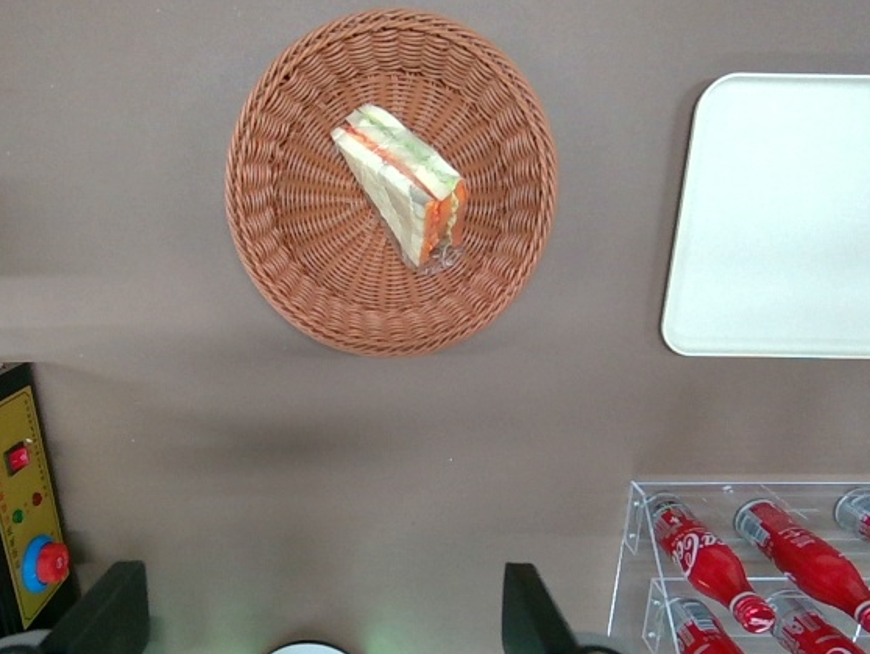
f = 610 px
After going 200 millimeters forward, am I still short of the sandwich @ (403, 183)?
yes
Please say if the sandwich @ (403, 183) is on the left or right of the tool. Reply in plain English.
Right, no doubt.
